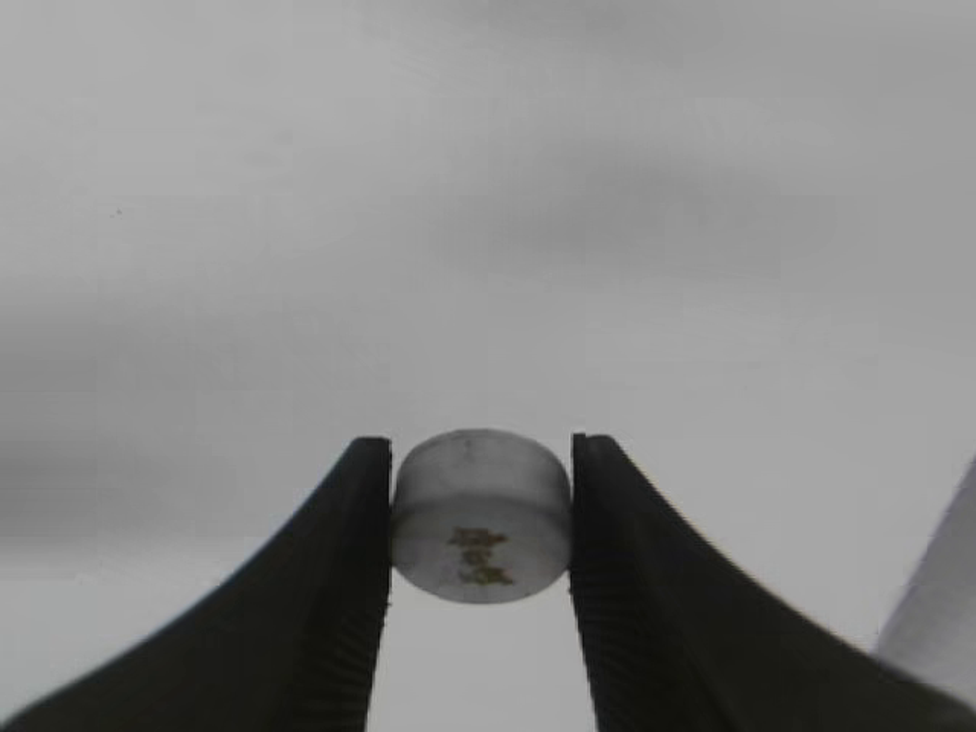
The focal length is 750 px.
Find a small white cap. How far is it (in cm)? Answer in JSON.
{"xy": [482, 516], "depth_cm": 10.8}
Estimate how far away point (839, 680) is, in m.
0.061
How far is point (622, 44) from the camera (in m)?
0.272
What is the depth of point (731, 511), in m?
0.394
